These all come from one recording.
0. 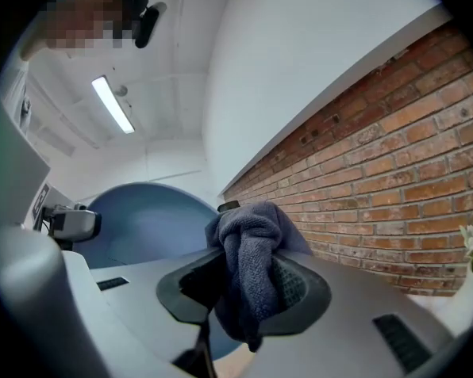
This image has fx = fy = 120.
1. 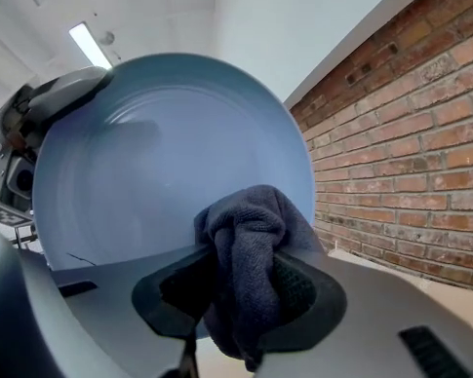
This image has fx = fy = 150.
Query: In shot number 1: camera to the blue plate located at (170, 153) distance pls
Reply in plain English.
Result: Estimated at 14 cm.
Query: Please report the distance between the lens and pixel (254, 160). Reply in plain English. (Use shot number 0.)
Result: Roughly 94 cm from the viewpoint.
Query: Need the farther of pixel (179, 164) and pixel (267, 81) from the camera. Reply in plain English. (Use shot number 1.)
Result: Pixel (267, 81) is the farther one.
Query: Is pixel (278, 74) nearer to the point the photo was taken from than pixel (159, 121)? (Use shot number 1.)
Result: No
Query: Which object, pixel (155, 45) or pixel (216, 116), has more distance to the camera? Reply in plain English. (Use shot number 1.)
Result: Pixel (155, 45) is deeper.
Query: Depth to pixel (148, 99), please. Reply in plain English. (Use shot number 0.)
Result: Around 168 cm.
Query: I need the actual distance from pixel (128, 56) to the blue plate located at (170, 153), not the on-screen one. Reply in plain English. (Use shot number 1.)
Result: approx 293 cm
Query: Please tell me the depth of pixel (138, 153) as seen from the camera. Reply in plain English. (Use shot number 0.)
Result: 273 cm or so.
